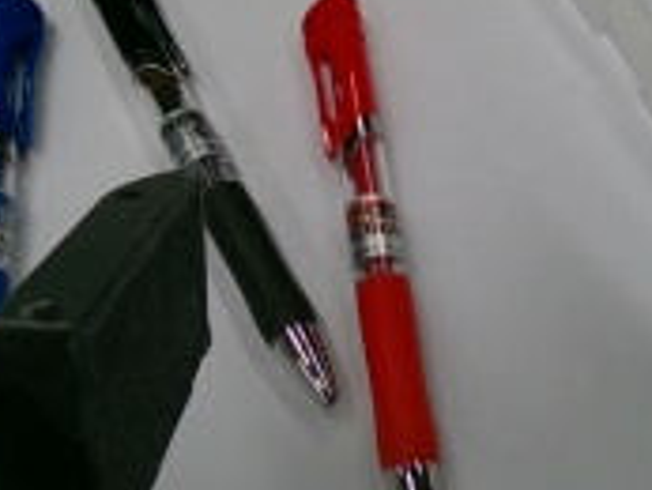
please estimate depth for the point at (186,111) 194 millimeters
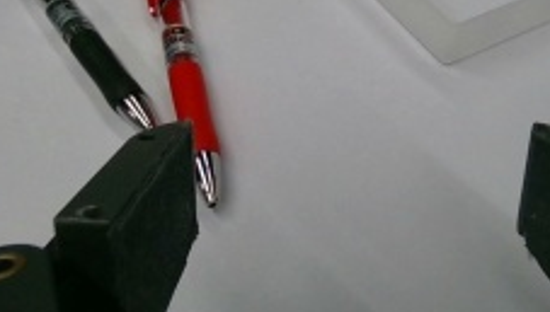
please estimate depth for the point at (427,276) 142 millimeters
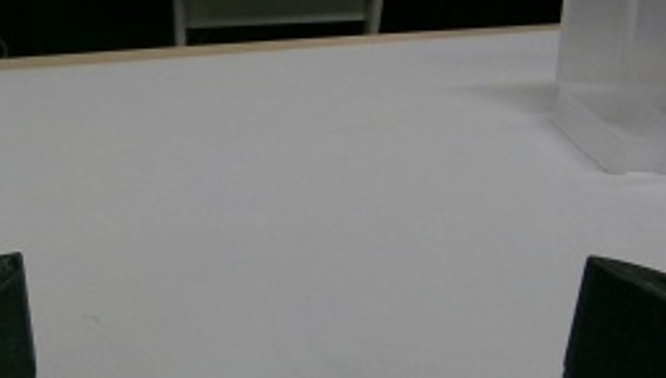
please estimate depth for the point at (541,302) 227 millimeters
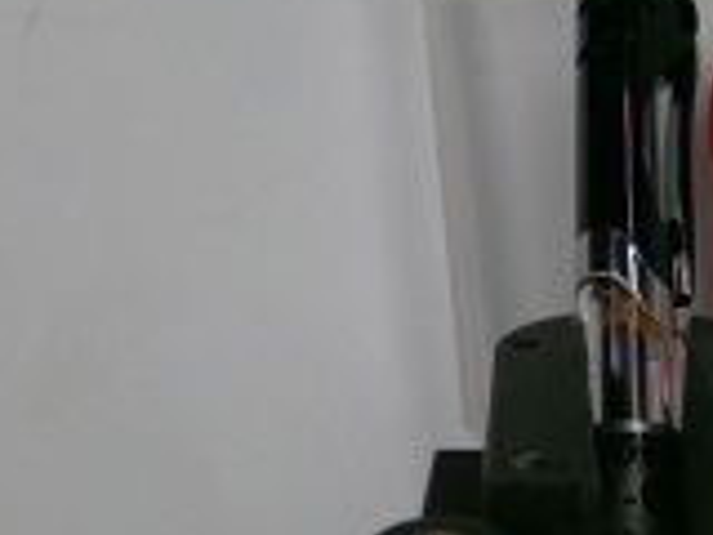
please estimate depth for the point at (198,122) 155 millimeters
